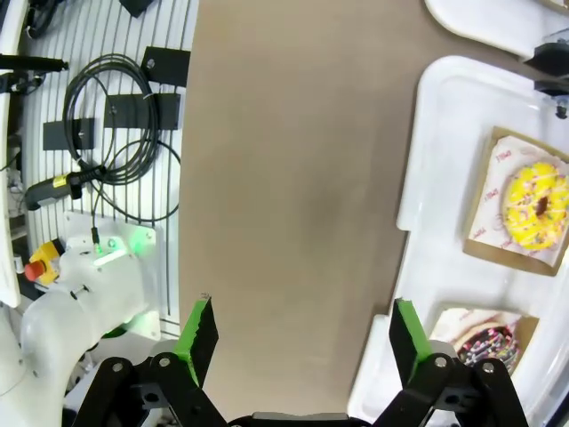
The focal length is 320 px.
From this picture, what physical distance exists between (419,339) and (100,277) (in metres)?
0.492

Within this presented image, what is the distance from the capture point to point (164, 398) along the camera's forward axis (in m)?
0.093

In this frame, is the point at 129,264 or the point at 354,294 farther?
the point at 129,264

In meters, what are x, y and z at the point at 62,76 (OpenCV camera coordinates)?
(-0.451, -0.293, 0.498)

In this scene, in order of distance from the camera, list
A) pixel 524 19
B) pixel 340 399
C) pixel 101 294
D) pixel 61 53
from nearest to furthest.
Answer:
pixel 524 19
pixel 340 399
pixel 101 294
pixel 61 53

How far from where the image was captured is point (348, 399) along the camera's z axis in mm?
392

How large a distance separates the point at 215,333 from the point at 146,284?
0.470m

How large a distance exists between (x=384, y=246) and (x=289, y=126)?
160mm

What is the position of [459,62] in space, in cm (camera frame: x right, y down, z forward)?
(16.4, -14.9, 25.0)

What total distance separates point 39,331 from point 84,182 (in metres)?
0.280

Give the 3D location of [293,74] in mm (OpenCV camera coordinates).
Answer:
(9, -149, 306)

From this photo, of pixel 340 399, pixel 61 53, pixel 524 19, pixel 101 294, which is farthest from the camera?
pixel 61 53

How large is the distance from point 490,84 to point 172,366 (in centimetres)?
33.9

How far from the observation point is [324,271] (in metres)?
0.352

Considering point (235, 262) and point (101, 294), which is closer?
point (235, 262)

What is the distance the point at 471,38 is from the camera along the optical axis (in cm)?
24.5

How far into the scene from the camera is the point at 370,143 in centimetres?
31.0

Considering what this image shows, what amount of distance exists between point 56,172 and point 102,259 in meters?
0.238

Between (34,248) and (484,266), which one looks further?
(34,248)

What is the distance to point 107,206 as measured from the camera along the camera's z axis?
21.30 inches

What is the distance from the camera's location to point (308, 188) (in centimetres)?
33.3

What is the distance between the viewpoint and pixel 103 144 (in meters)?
0.513

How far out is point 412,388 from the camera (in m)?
0.082
